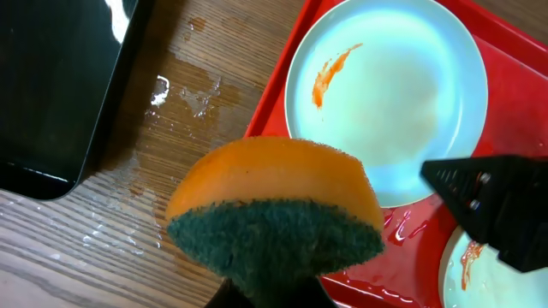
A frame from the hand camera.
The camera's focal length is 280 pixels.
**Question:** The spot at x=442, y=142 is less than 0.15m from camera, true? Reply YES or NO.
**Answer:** NO

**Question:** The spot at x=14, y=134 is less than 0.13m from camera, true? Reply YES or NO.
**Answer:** NO

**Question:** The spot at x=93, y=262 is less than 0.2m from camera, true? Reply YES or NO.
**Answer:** NO

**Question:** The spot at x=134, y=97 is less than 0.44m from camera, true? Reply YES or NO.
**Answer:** YES

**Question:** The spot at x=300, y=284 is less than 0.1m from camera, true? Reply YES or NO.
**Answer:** YES

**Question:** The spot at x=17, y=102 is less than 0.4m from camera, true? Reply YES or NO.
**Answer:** YES

